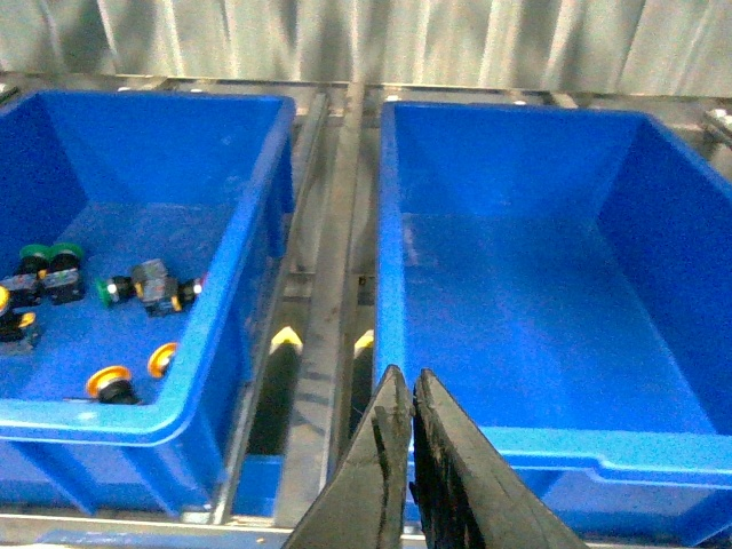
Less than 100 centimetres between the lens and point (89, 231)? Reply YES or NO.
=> YES
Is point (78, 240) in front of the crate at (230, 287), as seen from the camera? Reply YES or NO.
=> NO
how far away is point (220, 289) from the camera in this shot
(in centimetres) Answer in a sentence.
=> Point (220, 289) is at a depth of 33.4 centimetres.
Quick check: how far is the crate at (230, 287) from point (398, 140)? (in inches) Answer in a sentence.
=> Measured point to point, the crate at (230, 287) and point (398, 140) are 16.0 inches apart.
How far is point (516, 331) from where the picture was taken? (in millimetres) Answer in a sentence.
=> Looking through the camera, point (516, 331) is about 543 millimetres away.
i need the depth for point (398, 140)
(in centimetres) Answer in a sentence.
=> Point (398, 140) has a depth from the camera of 66.0 centimetres.
